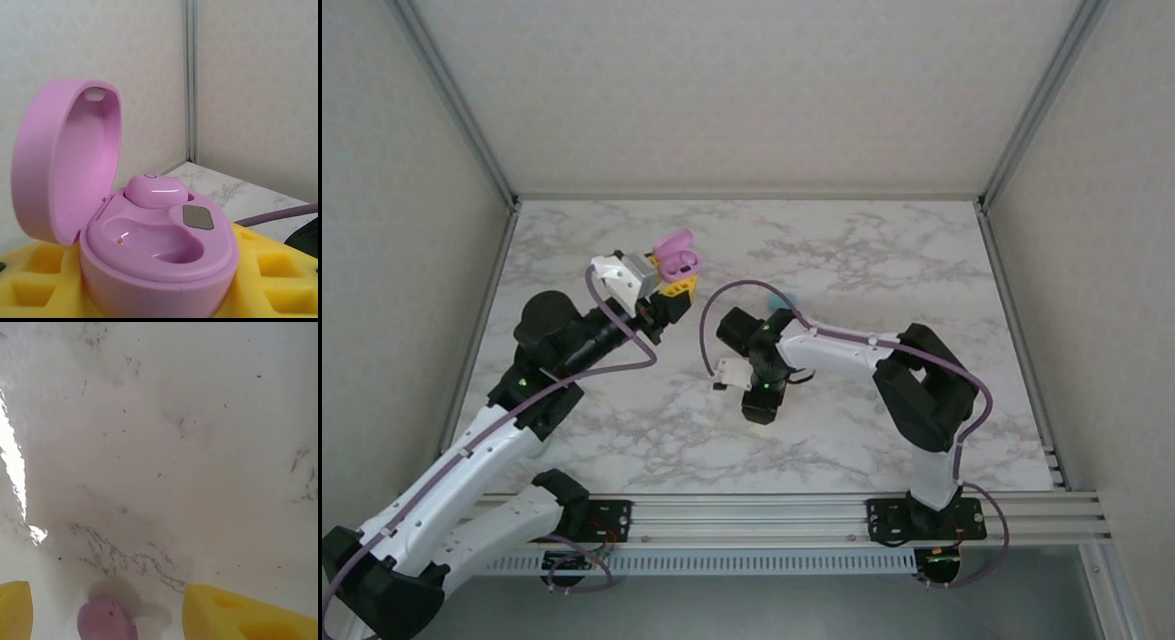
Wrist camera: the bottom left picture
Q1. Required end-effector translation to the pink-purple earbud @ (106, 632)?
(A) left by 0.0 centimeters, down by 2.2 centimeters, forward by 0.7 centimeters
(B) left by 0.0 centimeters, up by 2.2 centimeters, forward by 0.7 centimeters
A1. A

